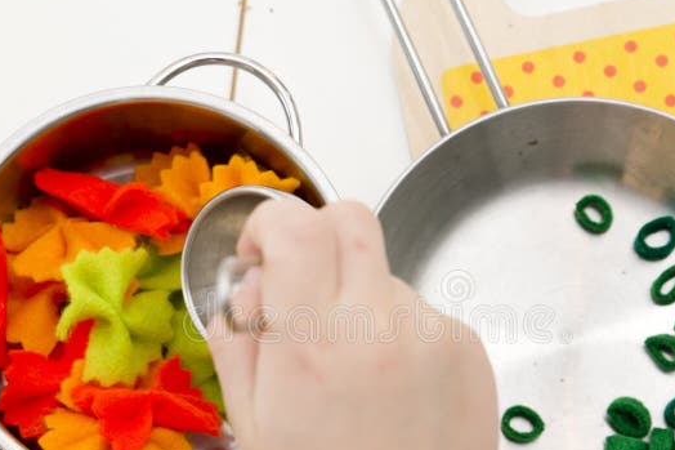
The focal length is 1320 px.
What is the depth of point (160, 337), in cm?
41.5
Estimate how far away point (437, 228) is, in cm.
45.2
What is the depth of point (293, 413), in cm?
29.2
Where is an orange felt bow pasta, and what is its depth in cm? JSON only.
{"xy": [148, 408], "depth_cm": 39.6}
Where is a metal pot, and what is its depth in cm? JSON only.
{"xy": [103, 154], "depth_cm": 43.1}
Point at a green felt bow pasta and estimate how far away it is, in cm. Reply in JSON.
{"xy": [115, 315], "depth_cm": 39.8}
